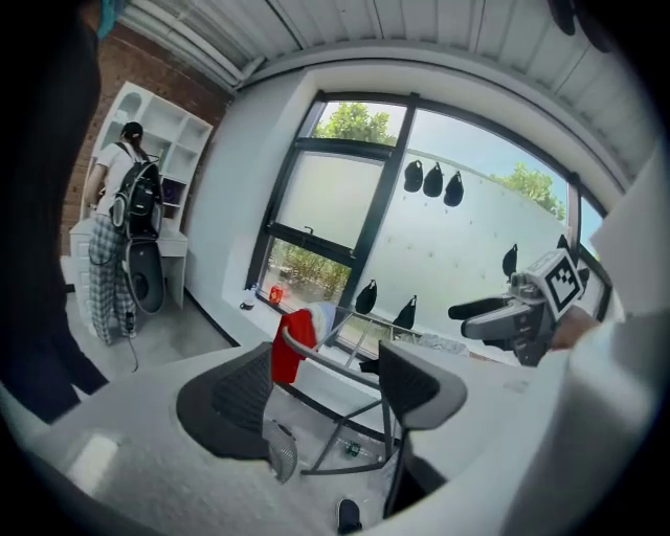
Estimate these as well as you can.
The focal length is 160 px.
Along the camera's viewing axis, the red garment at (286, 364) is 57 cm out.
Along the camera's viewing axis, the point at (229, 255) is 116 cm out.
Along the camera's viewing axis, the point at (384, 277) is 109 cm out.
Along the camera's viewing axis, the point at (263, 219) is 133 cm out.
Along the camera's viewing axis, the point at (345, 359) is 106 cm out.
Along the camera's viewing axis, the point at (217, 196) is 124 cm out.
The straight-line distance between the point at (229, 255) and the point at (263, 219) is 44 cm.
